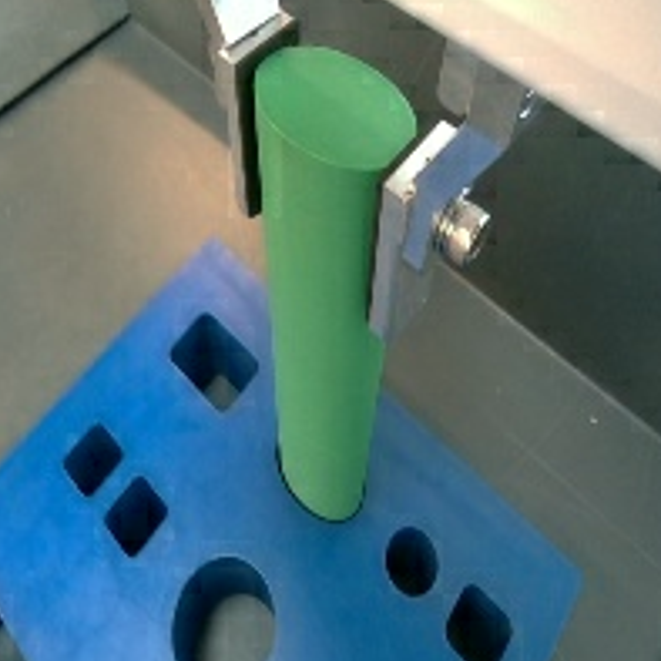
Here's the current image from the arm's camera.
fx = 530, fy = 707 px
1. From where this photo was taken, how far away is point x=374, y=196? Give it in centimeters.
11.8 cm.
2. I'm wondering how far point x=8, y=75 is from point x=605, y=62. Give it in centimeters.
49.7 cm.
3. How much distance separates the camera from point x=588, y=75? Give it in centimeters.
7.4 cm.
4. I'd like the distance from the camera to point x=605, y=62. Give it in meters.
0.072 m.
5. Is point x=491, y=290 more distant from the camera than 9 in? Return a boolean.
True
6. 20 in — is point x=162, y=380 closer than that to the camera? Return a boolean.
True
